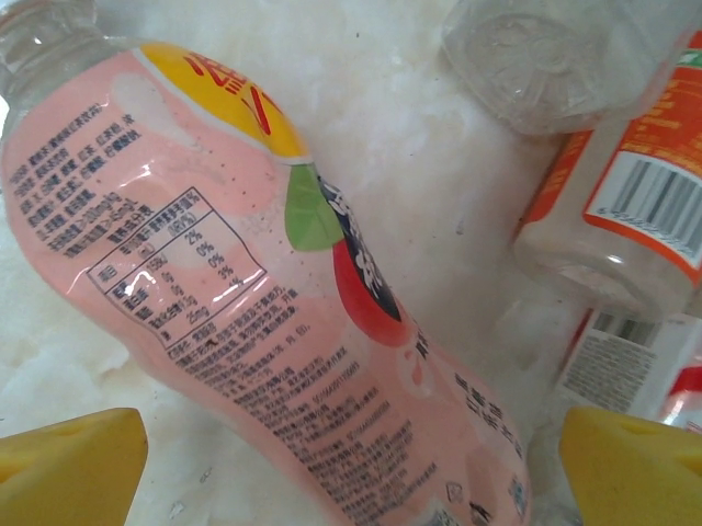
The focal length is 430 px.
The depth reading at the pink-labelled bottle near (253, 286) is 9cm.
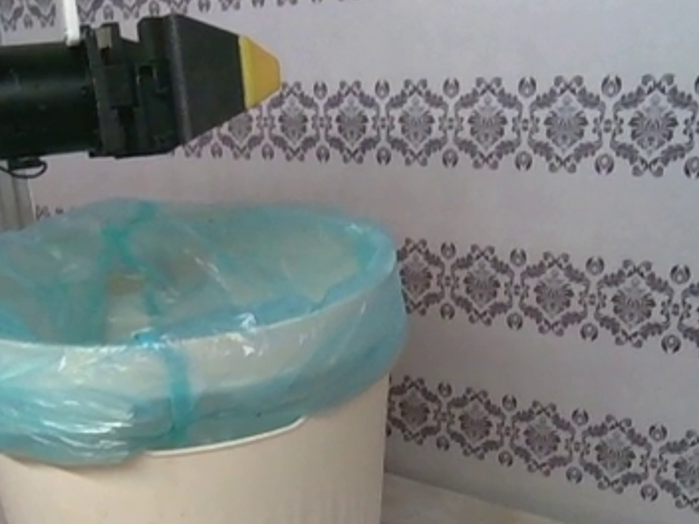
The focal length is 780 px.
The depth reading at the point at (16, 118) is 37cm.
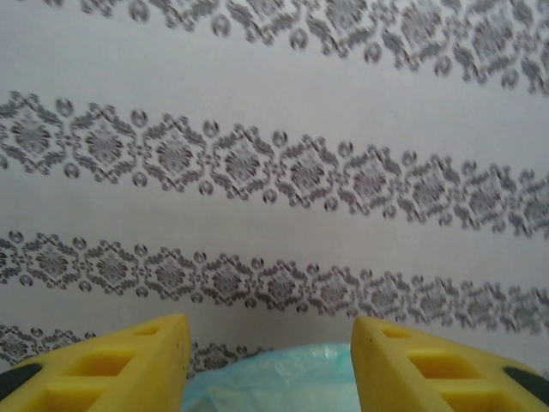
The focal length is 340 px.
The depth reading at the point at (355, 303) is 39cm.
